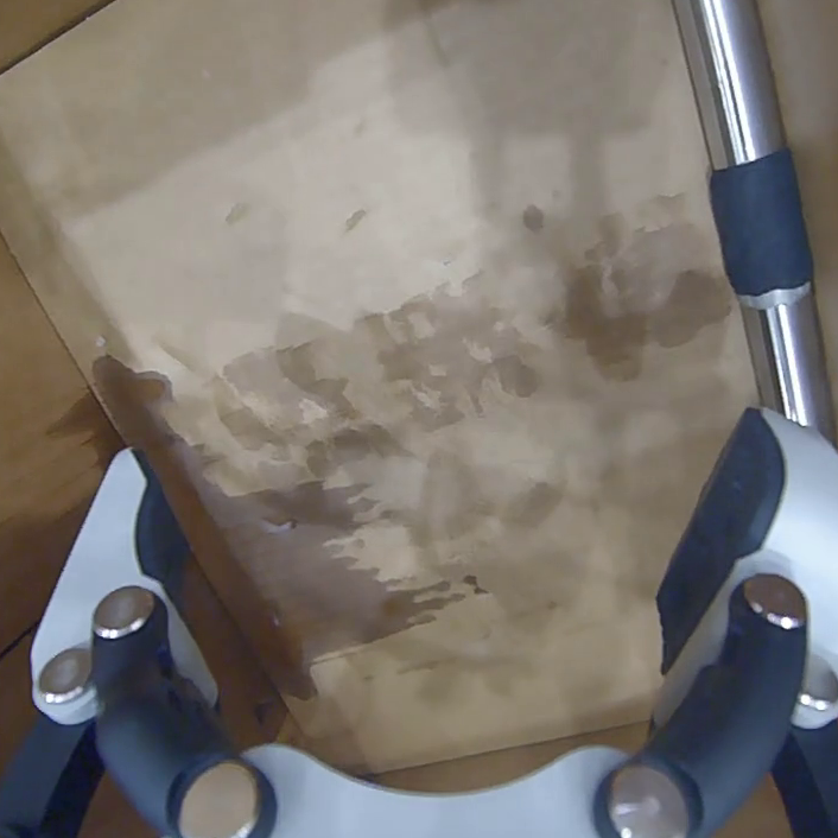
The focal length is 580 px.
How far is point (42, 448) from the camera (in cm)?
17.1
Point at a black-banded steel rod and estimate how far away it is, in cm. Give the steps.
Location: (755, 194)
Edges: (697, 106), (774, 87)
Size in pixels = √((774 − 697)² + (106 − 87)²) = 79 px
Real size ≈ 1.8 cm
Distance = focal length × real size ÷ size in pixels = 580 × 1.8 ÷ 79 = 13.2 cm
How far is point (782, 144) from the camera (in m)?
0.14
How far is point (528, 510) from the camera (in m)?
0.19
